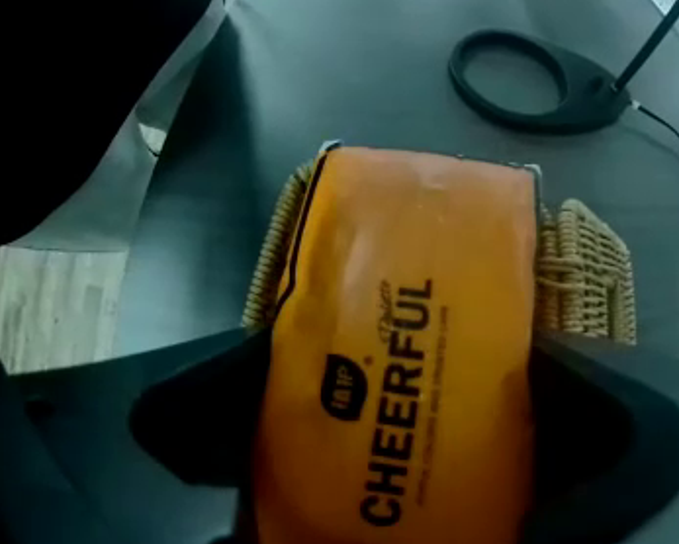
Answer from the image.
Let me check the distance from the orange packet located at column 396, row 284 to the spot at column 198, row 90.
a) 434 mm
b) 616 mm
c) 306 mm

c

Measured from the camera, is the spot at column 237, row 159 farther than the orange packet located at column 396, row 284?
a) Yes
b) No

a

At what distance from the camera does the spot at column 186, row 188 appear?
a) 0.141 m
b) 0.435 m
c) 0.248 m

c

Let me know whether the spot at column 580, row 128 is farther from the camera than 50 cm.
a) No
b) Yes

a

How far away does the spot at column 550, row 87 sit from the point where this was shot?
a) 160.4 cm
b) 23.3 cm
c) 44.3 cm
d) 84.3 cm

b

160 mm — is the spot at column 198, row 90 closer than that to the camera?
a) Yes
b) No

b

